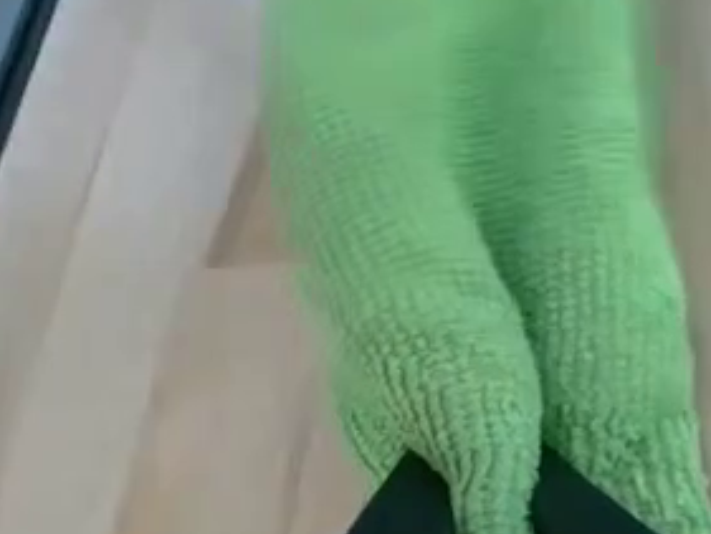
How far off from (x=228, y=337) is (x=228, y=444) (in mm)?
18

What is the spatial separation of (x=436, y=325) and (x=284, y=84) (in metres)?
0.06

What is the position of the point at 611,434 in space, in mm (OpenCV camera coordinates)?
(32, 21, 101)

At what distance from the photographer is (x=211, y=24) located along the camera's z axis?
0.17 metres

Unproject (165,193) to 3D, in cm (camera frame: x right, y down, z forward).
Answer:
(-3.6, -1.4, 16.0)

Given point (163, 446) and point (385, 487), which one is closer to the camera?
point (385, 487)

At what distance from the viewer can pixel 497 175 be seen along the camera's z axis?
12.2 centimetres

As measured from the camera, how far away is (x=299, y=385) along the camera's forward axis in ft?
0.41

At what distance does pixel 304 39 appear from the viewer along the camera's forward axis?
0.14m

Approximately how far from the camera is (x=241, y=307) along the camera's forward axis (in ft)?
0.45

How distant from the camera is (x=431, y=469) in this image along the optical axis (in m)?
0.10

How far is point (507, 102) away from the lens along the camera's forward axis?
12.7 centimetres

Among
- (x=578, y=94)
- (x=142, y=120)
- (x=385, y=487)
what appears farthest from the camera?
(x=142, y=120)

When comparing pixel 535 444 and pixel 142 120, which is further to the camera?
pixel 142 120

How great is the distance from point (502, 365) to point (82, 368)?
90 mm

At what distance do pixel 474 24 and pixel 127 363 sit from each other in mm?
84

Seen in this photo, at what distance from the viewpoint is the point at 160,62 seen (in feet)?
0.58

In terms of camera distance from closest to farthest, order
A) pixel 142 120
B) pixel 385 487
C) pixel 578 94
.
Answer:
pixel 385 487 → pixel 578 94 → pixel 142 120

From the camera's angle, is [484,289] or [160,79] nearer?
[484,289]

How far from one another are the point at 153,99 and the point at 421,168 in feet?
0.25

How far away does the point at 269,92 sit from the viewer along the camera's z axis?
0.481 feet

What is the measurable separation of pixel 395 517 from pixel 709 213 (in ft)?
0.18

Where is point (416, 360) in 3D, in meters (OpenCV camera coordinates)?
(0.008, 0.012, 0.104)
